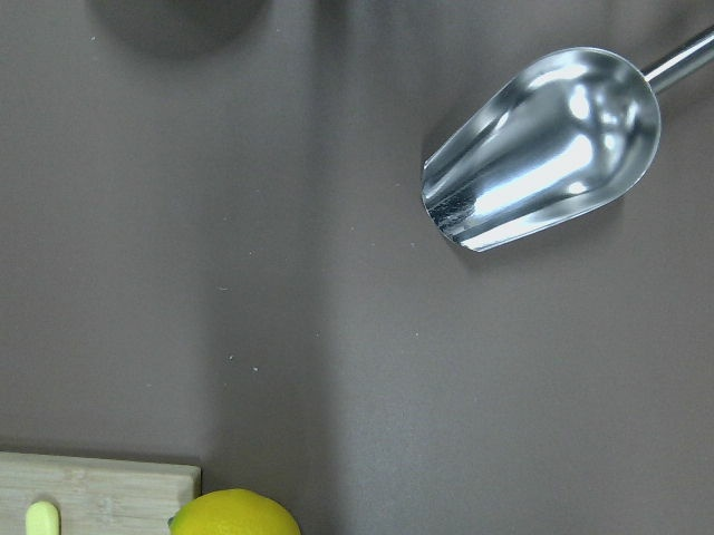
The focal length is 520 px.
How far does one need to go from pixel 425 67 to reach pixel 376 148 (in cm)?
6.5

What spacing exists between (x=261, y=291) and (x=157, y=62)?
0.585 feet

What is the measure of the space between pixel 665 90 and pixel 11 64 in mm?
448

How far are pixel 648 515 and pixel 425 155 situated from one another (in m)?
0.302

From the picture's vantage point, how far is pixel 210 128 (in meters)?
0.367

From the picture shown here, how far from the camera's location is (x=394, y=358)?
36.9cm

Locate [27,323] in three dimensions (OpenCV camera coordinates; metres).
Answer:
(-0.245, 0.043, 0.381)

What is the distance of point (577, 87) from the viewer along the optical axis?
0.322 metres

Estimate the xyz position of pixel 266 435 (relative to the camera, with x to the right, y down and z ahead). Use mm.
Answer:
(-67, 124, 377)

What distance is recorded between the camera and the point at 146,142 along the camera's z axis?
0.369 meters

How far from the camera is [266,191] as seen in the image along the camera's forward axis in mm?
367

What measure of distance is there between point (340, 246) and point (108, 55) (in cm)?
21.5

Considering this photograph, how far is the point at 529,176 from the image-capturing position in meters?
0.333

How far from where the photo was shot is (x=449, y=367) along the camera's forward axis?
1.207 ft

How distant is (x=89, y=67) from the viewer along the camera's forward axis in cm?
36.9

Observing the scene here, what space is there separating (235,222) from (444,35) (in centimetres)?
19.6

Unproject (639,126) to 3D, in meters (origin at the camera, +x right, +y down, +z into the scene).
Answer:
(0.172, -0.085, 0.315)

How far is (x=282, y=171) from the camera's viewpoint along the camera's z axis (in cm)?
36.6
